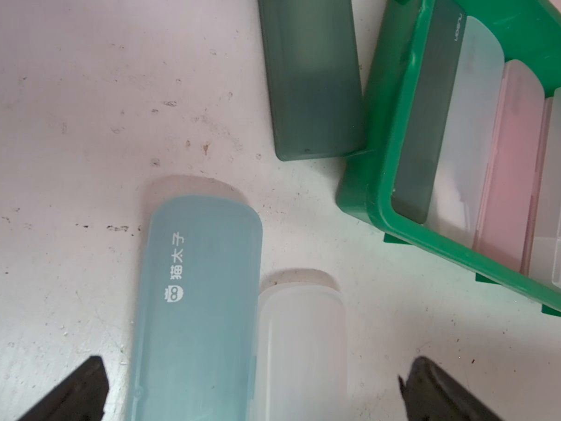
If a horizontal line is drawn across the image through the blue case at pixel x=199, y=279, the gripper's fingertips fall below it.
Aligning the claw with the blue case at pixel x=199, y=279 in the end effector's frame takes 3 cm to the left and 4 cm down.
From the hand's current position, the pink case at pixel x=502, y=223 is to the right.
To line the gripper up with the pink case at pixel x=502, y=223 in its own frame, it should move 24 cm to the right and 7 cm down.
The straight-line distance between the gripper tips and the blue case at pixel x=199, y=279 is 10 cm.
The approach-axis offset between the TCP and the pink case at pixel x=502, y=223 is 20 cm.
